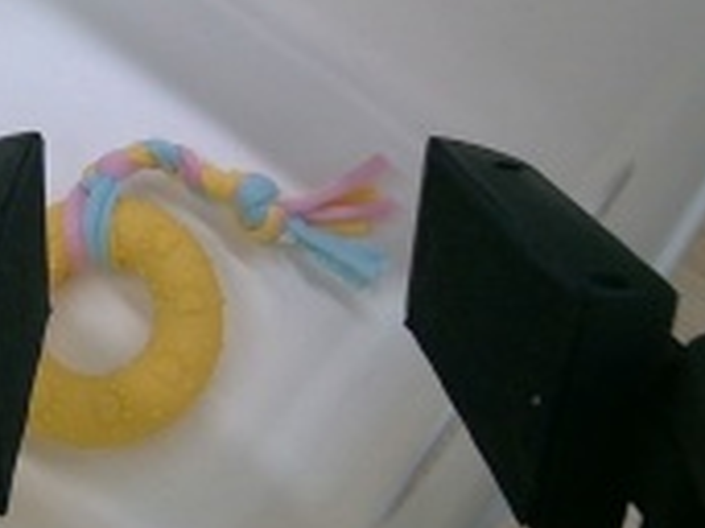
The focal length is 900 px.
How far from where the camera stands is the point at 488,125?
26.9cm

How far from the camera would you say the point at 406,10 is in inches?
10.26

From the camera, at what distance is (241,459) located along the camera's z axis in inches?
9.89

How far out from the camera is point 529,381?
8.8 cm

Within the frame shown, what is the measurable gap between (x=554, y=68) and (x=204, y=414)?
130 mm

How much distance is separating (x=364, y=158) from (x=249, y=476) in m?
0.10

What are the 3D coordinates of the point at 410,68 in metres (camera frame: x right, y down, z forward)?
(0.017, -0.060, 0.279)

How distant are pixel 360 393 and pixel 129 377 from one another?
0.07m

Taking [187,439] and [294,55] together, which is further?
[294,55]

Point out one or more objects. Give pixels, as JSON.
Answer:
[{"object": "yellow ring toy", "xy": [129, 348]}, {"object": "braided pastel cord", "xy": [237, 187]}]

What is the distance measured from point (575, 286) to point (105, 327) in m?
0.19

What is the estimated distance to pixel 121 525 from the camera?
0.24 m

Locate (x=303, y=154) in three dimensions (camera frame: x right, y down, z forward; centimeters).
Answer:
(-1.6, -3.4, 27.8)

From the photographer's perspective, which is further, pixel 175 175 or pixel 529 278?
pixel 175 175

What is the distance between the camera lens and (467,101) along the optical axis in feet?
0.89

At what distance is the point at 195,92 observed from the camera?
27.9cm

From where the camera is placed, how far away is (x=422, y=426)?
0.852 ft

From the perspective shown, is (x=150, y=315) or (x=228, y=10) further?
(x=228, y=10)
